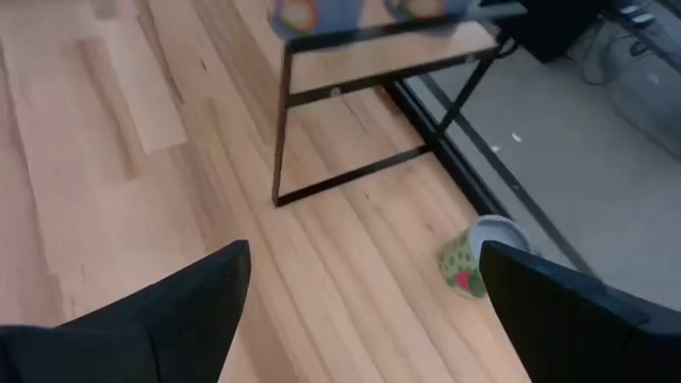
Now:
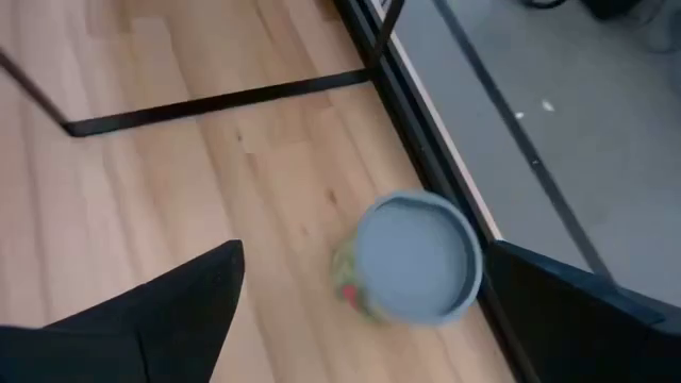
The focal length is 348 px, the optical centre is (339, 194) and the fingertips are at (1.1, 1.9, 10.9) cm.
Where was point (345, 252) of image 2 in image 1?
[458, 253]
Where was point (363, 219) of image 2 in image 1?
[468, 232]
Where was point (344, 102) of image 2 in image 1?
[419, 167]
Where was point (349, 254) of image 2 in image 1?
[464, 253]
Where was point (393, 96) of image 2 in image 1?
[448, 159]
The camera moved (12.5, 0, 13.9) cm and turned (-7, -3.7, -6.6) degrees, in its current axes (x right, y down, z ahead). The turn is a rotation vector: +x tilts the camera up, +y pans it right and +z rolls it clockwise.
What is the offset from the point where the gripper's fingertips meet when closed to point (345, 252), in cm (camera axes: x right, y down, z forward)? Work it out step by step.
In image 1: (458, 253)
Lens distortion: small
Corrected for the turn = (458, 253) rotated by (7, 3.7, 6.6) degrees = (476, 226)
Shift in x = 476 − 345 = 131 px
Pixels from centre = 476 − 339 = 137 px
Depth = (focal length × move right − pixels from centre × move ahead) / shift = (348 × 12.5 − 137 × 13.9) / 131 = (4350 − 1904.3) / 131 = 2445.7 / 131 = 18.7 cm
Right of the camera = (x − centre x) × depth / focal length = (345 − 339) × 18.7 / 348 = 0.3 cm
Down from the camera = (y − centre y) × depth / focal length = (252 − 194) × 18.7 / 348 = 3.1 cm
From the fingertips = (right, down, depth) − fingertips = (0.3, 3.1, 18.7) − (1.1, 1.9, 10.9) = (-0.8, 1.2, 7.8) cm
Between the fingers? no
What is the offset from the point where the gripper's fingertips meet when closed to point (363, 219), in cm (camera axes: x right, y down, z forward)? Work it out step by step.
In image 1: (468, 232)
Lens distortion: small
Corrected for the turn = (468, 232) rotated by (7, 3.7, 6.6) degrees = (490, 206)
Shift in x = 490 − 363 = 127 px
Pixels from centre = 490 − 339 = 151 px
Depth = (focal length × move right − pixels from centre × move ahead) / shift = (348 × 12.5 − 151 × 13.9) / 127 = (4350 − 2098.9) / 127 = 2251.1 / 127 = 17.7 cm
Right of the camera = (x − centre x) × depth / focal length = (363 − 339) × 17.7 / 348 = 1.2 cm
Down from the camera = (y − centre y) × depth / focal length = (219 − 194) × 17.7 / 348 = 1.3 cm
From the fingertips = (right, down, depth) − fingertips = (1.2, 1.3, 17.7) − (1.1, 1.9, 10.9) = (0.1, -0.6, 6.8) cm
Between the fingers? no
